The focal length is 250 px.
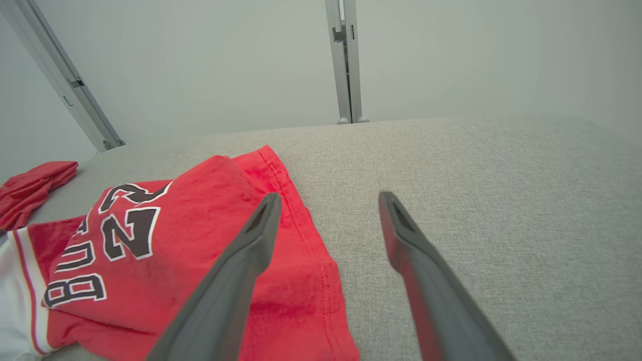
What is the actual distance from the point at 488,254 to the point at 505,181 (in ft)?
0.362

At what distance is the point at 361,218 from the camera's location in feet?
0.843

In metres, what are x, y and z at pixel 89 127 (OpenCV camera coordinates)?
(-0.874, -0.193, 0.896)

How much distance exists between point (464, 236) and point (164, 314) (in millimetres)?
263

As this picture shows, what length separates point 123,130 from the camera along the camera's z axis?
1.004 meters

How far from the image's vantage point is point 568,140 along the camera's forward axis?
0.325m

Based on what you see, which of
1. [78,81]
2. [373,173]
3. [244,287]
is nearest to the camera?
[244,287]

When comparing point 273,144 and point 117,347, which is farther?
point 273,144

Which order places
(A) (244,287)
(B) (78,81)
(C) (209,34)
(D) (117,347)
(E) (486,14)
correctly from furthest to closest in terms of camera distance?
(B) (78,81)
(C) (209,34)
(E) (486,14)
(D) (117,347)
(A) (244,287)

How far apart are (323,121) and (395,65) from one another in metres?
0.282

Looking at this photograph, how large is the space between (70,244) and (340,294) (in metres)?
0.271

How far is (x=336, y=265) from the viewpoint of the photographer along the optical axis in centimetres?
21.3

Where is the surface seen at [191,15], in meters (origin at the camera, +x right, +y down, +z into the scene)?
(-0.387, -0.489, 0.719)

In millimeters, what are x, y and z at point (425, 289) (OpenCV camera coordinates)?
(29, 31, 68)

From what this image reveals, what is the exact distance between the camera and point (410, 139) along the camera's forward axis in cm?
38.0

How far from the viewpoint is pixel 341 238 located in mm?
240

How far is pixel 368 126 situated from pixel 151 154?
43.3 centimetres

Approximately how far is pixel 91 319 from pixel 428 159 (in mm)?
391

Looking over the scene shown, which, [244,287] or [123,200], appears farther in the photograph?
[123,200]

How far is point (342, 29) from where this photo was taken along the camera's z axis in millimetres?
686

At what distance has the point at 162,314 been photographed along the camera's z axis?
19.3 cm

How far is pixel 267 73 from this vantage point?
30.96 inches

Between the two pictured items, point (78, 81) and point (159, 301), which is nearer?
point (159, 301)
